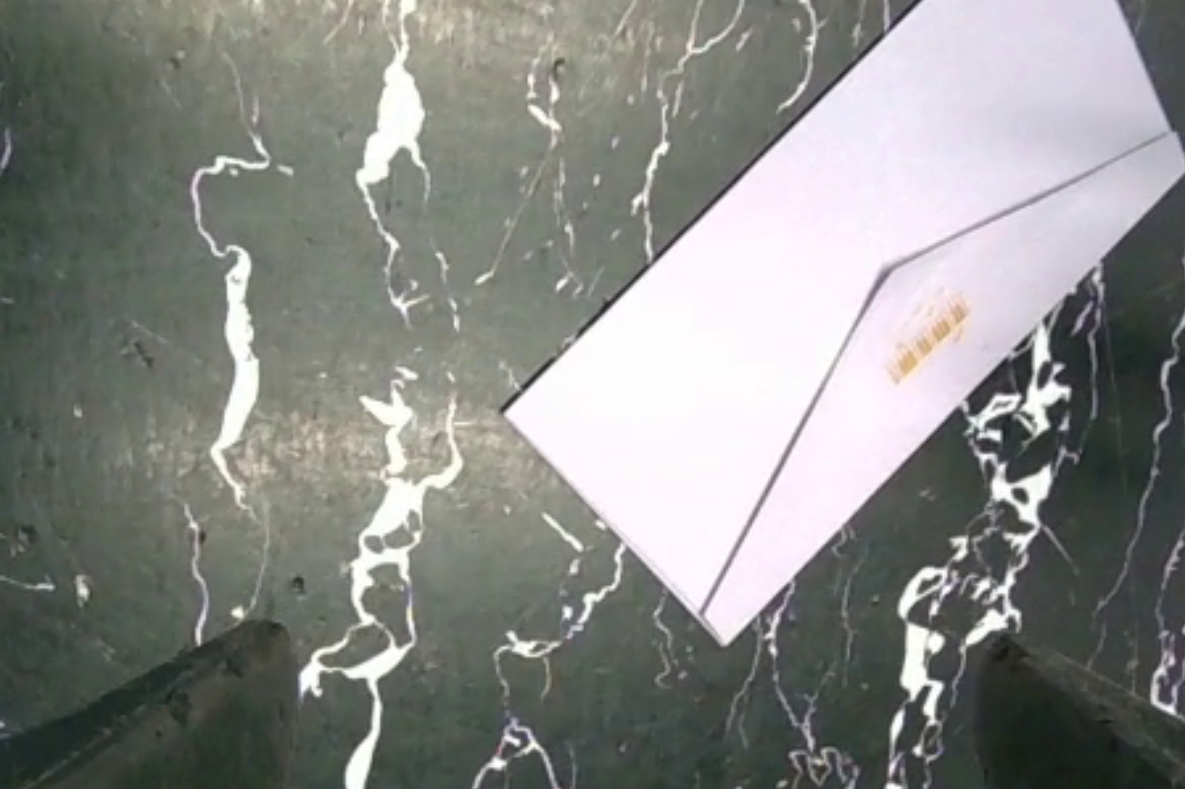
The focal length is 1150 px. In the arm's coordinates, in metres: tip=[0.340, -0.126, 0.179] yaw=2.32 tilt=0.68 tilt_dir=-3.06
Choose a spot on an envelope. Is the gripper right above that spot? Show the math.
Envelope: pixel (898, 238)
Going straight down, the gripper lands at: (352, 377)
Error right in the picture ≈ 0.162 m
Error up in the picture ≈ 0.026 m
Picture right, in the arm's axes = (cos(yaw), sin(yaw)) = (cos(2.32), sin(2.32)) = (-0.681, 0.732)
Picture up, in the arm's axes = (-sin(yaw), cos(yaw)) = (-0.732, -0.681)
Move = error right · picture right + error up · picture up = 0.162 · (-0.681, 0.732) + 0.026 · (-0.732, -0.681) = (-0.129, 0.101) m
New position = tip + move = (0.340, -0.126) + (-0.129, 0.101) = (0.211, -0.025) m
Distance to move = √((-0.129)² + 0.101²) = 0.164 m
Lined up (within 0.02 m)? 0.164 ≥ 0.02, so no
